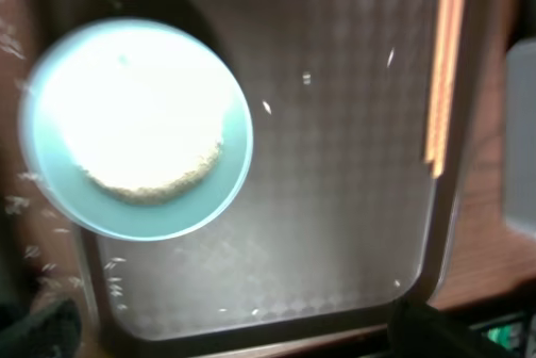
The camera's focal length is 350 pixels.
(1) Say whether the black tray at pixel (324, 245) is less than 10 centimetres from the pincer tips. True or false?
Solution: False.
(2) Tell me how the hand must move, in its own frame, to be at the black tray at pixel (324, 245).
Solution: Right: 7.4 centimetres, then down: 9.4 centimetres, then forward: 16.8 centimetres.
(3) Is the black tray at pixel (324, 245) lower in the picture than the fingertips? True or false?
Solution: False.
